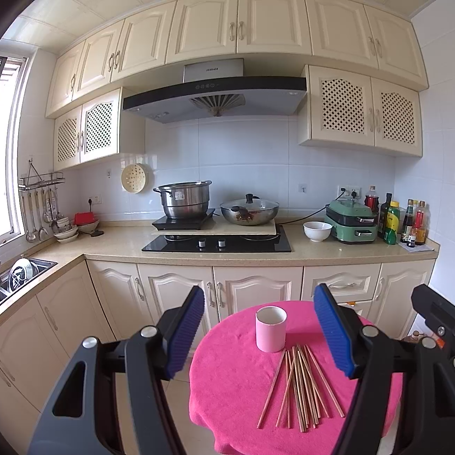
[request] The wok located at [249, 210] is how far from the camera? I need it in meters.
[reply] Approximately 1.004 m.
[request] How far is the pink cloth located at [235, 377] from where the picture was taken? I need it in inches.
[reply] 17.0 in or so.
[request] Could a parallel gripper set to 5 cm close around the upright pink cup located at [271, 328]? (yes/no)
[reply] No
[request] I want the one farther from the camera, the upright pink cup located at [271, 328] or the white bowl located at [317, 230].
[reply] The white bowl is further away.
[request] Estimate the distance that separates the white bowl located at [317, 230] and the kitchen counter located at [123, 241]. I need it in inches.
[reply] 43.8 in
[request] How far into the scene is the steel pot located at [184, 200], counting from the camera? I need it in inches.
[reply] 40.5 in from the camera.
